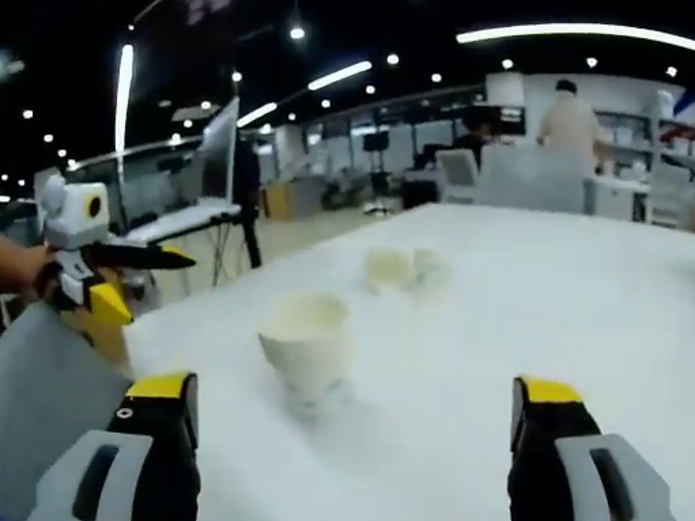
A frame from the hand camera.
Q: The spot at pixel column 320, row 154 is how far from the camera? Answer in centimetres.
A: Roughly 551.0 cm.
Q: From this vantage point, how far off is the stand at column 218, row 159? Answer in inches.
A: Roughly 24.5 in.
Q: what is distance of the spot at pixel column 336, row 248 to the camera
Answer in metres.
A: Roughly 0.752 m.
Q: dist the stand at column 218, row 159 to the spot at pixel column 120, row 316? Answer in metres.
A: Roughly 0.553 m.
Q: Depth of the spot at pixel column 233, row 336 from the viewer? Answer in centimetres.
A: Roughly 38.6 cm.
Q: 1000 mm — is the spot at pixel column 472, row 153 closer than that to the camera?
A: No.
